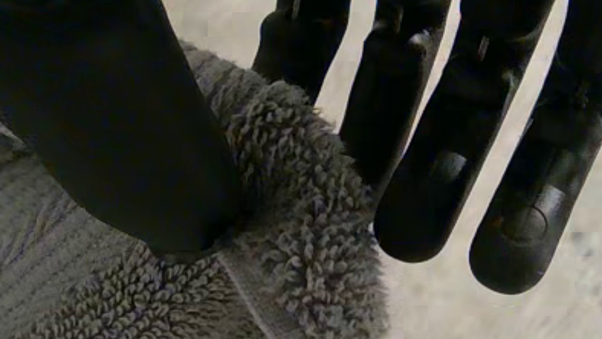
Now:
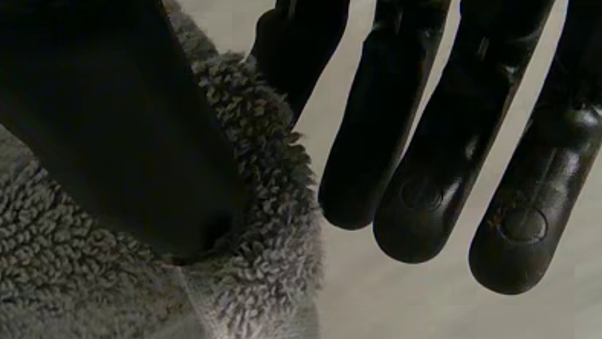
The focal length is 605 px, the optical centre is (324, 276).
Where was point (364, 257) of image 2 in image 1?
out of view
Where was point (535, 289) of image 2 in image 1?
out of view
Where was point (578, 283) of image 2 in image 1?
out of view
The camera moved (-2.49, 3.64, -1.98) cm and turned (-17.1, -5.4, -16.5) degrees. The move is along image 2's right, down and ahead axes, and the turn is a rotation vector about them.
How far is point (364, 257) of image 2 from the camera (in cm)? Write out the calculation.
Same point in image 1: out of view, so can't triangulate
Estimated depth ≈ 57.6 cm
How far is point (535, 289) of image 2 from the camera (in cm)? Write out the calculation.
Same point in image 1: out of view, so can't triangulate
Estimated depth ≈ 59.7 cm
